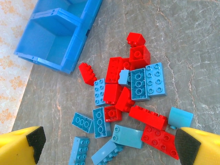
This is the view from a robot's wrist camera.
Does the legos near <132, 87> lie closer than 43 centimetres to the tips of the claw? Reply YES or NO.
YES.
